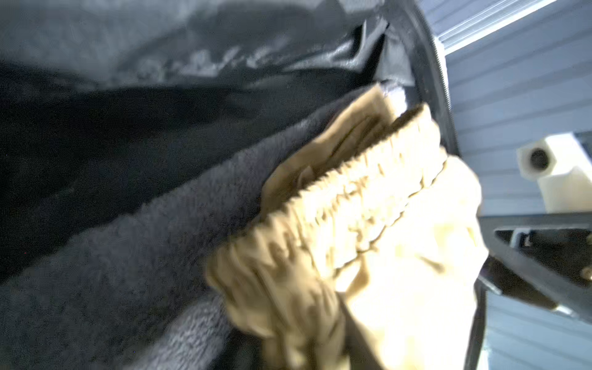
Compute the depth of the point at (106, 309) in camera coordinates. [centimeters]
Approx. 8cm.
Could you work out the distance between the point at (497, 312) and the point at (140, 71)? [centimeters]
Approx. 84cm.
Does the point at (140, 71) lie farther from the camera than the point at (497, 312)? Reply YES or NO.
NO.
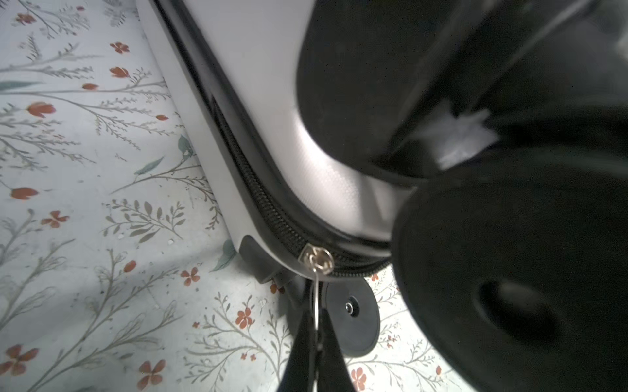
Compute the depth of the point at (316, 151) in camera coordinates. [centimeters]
Approx. 7cm.
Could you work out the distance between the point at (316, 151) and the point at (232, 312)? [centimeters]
Approx. 15cm.
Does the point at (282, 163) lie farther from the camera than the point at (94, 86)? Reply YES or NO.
NO.
